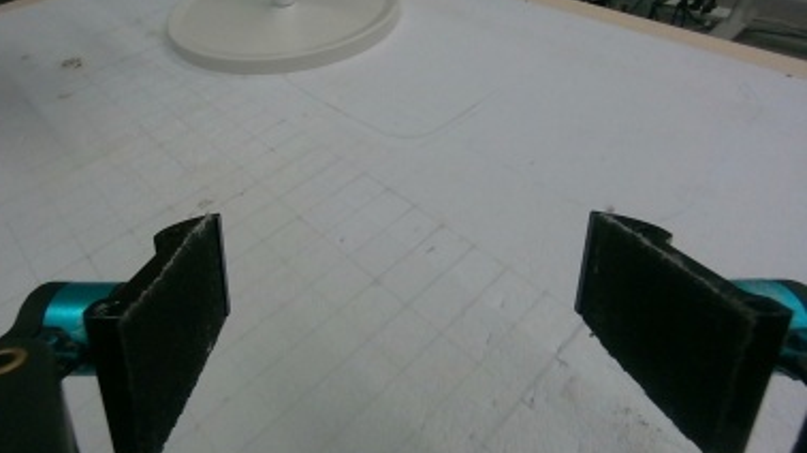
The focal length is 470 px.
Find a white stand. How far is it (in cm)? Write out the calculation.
Pixel: (252, 26)
Opposite edges: (169, 20), (396, 20)
Apparent size = 396 - 169 = 227 px
Actual size ≈ 20.0 cm
Depth = focal length * actual size / apparent size = 470 * 20.0 / 227 = 41.4 cm
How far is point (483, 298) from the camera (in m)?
0.204
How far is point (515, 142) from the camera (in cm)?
27.6
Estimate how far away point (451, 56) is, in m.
0.351
